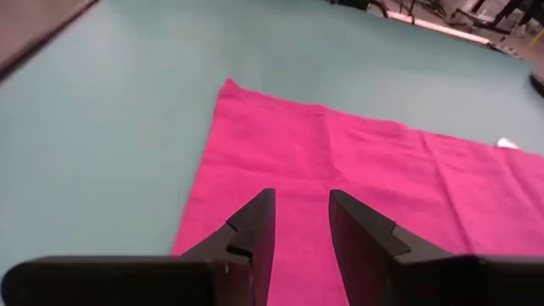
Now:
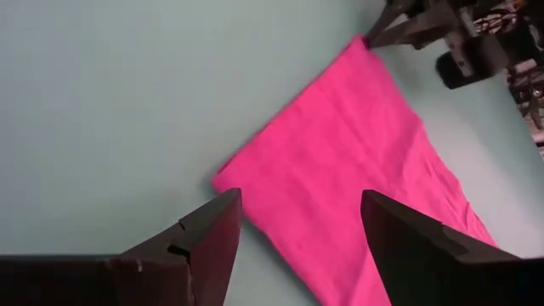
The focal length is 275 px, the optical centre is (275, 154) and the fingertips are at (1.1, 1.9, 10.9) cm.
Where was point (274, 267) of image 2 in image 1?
out of view
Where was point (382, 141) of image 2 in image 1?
[299, 153]
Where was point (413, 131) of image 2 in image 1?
[323, 119]
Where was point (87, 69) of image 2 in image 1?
out of view
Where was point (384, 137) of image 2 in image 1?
[298, 148]
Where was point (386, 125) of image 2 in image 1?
[293, 137]
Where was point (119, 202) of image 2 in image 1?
out of view
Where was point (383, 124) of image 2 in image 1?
[290, 139]
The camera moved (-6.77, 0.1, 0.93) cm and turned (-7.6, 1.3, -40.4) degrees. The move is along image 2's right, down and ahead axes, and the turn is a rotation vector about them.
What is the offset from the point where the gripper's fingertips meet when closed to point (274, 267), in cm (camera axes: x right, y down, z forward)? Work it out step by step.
Same point in image 1: out of view, so can't triangulate
Depth by eye: about 15.2 cm
Right of the camera = (x - centre x) * depth / focal length = (274 - 275) * 15.2 / 275 = -0.1 cm
Down from the camera = (y - centre y) * depth / focal length = (267 - 154) * 15.2 / 275 = 6.2 cm
From the fingertips = (right, down, depth) - fingertips = (-0.1, 6.2, 15.2) - (1.1, 1.9, 10.9) = (-1.2, 4.3, 4.3) cm
Would the fingertips close on that exact spot? no
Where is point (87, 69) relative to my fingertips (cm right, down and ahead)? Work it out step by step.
Same point in image 1: out of view, so can't triangulate
Depth by eye: about 11.9 cm
Right of the camera: about -8.3 cm
Down from the camera: about -3.7 cm
From the fingertips = (right, down, depth) - fingertips = (-8.3, -3.7, 11.9) - (1.1, 1.9, 10.9) = (-9.4, -5.6, 1.0) cm
Would the fingertips close on that exact spot? no
